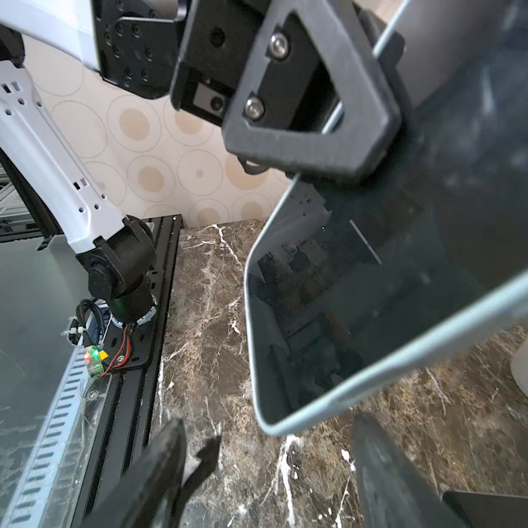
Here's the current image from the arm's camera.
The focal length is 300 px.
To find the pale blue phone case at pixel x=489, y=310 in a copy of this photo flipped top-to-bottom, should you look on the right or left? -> right
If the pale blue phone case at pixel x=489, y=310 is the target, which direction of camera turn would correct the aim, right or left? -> right
